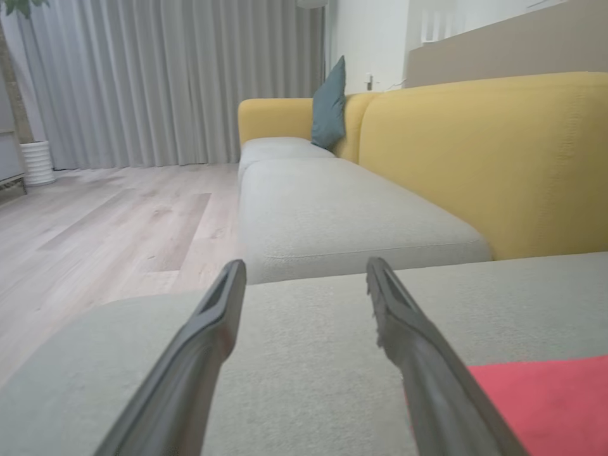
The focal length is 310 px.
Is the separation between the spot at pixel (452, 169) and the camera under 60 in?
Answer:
yes
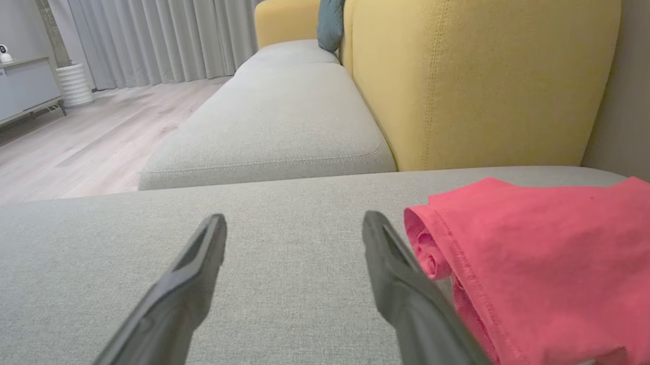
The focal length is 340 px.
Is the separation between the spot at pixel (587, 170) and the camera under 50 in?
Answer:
yes
